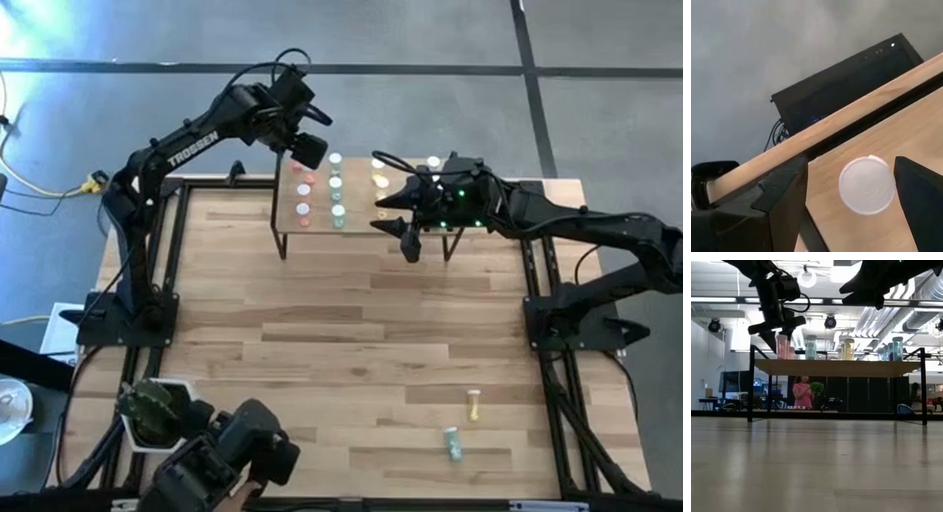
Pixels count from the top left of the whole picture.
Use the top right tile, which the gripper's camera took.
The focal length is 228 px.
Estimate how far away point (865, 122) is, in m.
0.31
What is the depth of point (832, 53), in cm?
116.8
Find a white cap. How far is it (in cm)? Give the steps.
Pixel: (867, 183)
Opposite edges: (854, 159), (878, 212)
Span in the image = √((878 - 854)² + (212 - 159)²) = 58 px
Actual span ≈ 4.0 cm
Depth = focal length × actual span / span in the image = 228 × 4.0 / 58 = 15.7 cm
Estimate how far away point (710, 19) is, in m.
1.22
